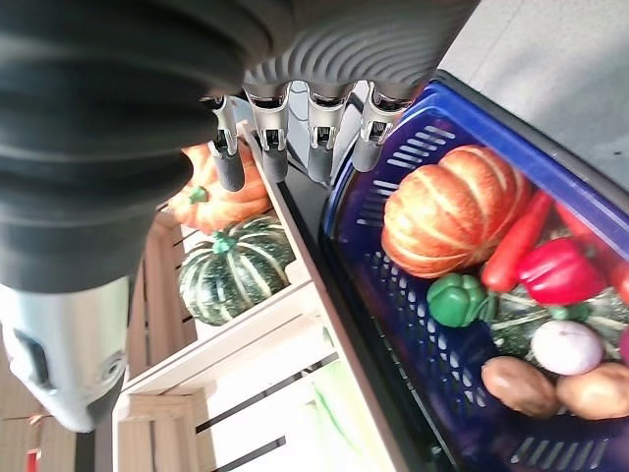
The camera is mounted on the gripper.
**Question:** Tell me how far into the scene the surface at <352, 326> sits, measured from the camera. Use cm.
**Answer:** Approximately 45.2 centimetres.

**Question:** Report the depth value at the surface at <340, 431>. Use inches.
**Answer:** Approximately 15.5 inches.

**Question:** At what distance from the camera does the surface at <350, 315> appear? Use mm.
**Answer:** Approximately 467 millimetres.

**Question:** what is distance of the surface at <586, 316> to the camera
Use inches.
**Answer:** Approximately 15.7 inches.

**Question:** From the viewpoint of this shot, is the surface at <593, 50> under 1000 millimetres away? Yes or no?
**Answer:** Yes.

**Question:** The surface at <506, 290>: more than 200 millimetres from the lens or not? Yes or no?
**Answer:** Yes.

